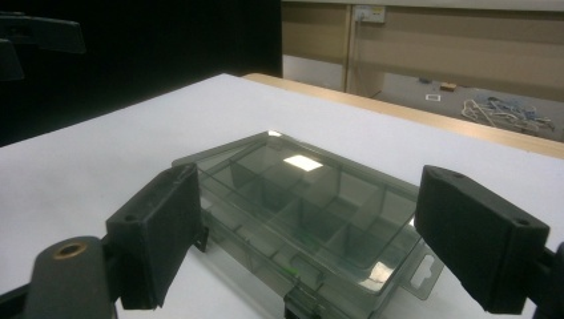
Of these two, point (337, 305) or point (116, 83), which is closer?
point (337, 305)

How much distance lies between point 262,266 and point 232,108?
35.7cm

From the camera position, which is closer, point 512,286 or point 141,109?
point 512,286

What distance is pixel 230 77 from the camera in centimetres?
65.1

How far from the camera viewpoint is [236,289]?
0.738ft

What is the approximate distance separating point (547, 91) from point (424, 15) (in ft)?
1.990

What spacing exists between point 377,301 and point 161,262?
0.420ft

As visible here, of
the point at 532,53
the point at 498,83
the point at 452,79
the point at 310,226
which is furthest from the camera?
the point at 452,79

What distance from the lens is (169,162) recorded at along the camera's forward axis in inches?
14.88

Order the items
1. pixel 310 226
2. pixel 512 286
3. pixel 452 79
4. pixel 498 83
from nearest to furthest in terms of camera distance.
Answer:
pixel 512 286 → pixel 310 226 → pixel 498 83 → pixel 452 79

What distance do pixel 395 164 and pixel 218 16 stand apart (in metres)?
0.790

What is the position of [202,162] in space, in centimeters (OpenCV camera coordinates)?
(-7.8, 0.4, 28.7)

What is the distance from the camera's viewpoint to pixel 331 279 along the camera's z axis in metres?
0.162

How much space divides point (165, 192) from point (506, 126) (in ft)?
6.531

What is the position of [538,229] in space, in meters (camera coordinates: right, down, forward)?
(0.057, 0.016, 0.064)

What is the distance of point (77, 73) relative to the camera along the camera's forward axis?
0.632 meters

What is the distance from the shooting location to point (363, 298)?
0.513ft

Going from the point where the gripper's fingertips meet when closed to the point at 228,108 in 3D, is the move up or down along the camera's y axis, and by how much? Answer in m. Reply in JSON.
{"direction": "up", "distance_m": 0.097}

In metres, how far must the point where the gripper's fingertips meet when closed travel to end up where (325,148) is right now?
0.284

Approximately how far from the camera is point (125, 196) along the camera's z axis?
32.6cm

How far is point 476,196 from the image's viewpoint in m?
0.077

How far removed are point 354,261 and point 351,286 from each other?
3.32 inches

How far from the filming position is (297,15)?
1.778m

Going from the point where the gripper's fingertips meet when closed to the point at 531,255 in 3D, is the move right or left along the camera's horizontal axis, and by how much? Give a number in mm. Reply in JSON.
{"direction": "right", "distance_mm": 49}

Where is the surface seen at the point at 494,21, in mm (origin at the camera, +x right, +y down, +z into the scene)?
(890, -576, 1202)

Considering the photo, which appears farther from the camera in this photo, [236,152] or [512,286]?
[236,152]

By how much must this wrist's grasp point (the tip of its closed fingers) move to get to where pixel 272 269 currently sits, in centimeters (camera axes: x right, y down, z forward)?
(-1.5, 6.9, 8.7)
